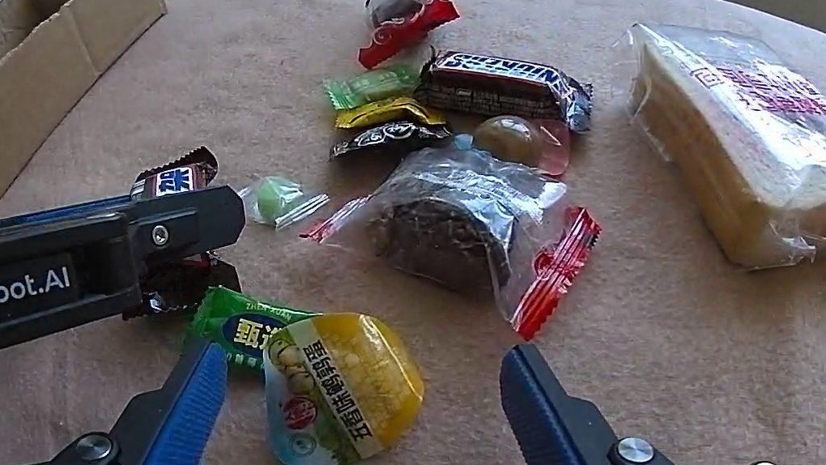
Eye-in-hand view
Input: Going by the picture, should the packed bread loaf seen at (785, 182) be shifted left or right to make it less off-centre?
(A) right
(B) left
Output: B
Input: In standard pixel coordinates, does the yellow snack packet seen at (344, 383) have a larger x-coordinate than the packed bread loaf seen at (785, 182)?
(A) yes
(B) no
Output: B
